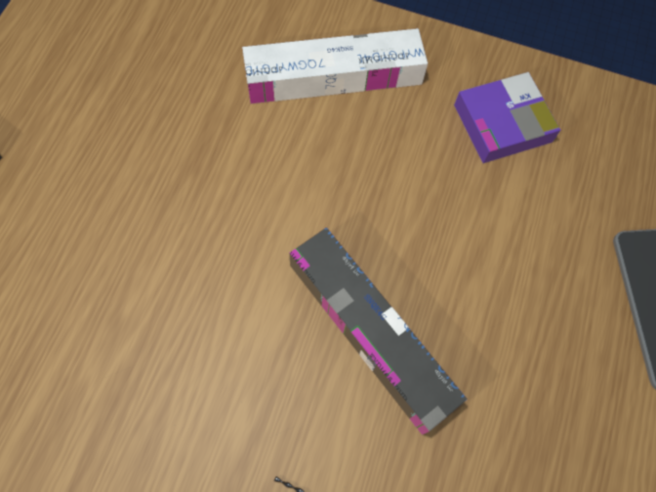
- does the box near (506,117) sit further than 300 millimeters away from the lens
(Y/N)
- Y
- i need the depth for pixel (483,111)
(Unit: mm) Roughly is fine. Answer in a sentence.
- Judging by eye, pixel (483,111) is 644 millimeters from the camera.
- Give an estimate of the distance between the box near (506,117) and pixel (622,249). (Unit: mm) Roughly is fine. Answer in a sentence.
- distance from the box near (506,117) to pixel (622,249) is roughly 178 millimeters
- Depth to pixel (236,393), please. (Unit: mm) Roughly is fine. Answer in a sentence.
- Measured from the camera, pixel (236,393) is 556 millimeters away.
